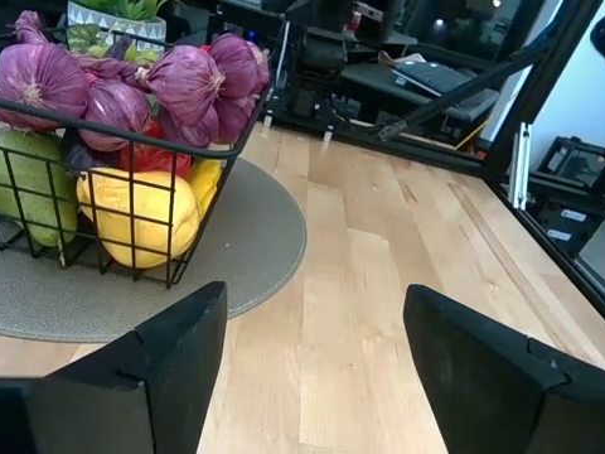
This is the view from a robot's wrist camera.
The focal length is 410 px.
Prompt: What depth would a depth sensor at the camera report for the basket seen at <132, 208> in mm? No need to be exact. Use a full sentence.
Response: Along the camera's viewing axis, the basket seen at <132, 208> is 268mm out.

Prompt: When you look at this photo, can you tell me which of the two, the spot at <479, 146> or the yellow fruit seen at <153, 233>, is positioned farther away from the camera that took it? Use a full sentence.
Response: Of the spot at <479, 146> and the yellow fruit seen at <153, 233>, the one farther from the camera is the spot at <479, 146>.

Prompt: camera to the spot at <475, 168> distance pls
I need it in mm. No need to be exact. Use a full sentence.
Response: From the viewpoint of this photo, the spot at <475, 168> is 764mm away.

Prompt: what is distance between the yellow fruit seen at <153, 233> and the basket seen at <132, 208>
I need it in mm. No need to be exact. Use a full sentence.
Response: The real-world distance between the yellow fruit seen at <153, 233> and the basket seen at <132, 208> is approximately 27mm.

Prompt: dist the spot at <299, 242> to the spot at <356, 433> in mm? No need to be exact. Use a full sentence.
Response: The direct distance between the spot at <299, 242> and the spot at <356, 433> works out to 210mm.

